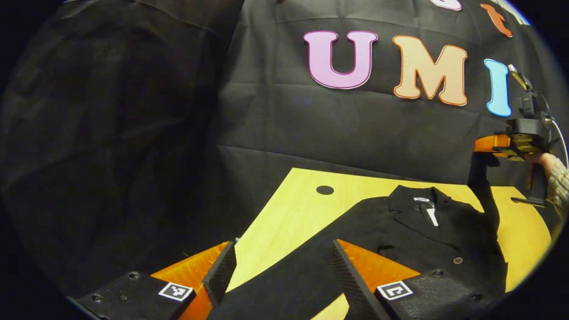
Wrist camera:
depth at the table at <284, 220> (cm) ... 40.2
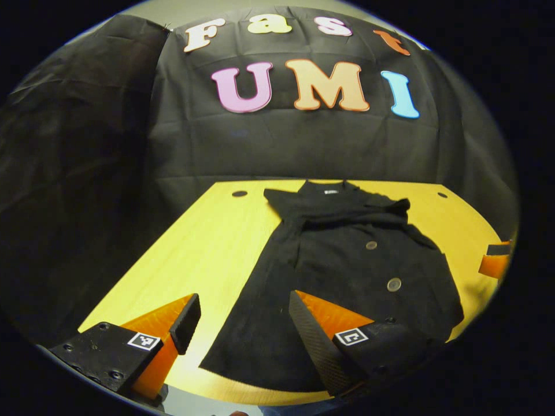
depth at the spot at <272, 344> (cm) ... 14.5
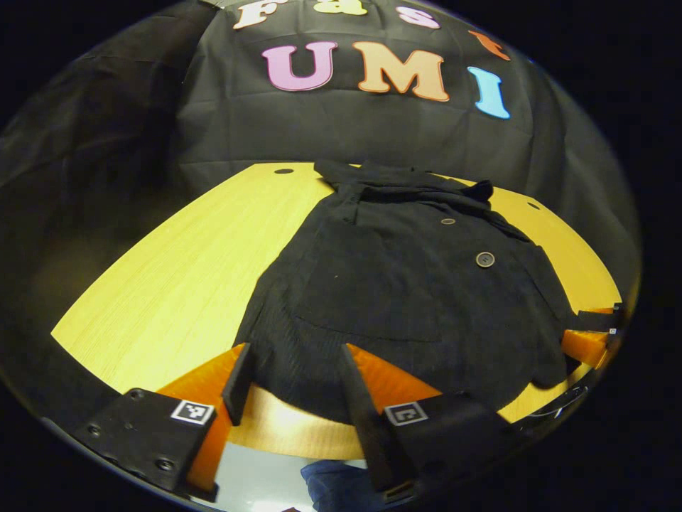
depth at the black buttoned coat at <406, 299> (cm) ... 18.2
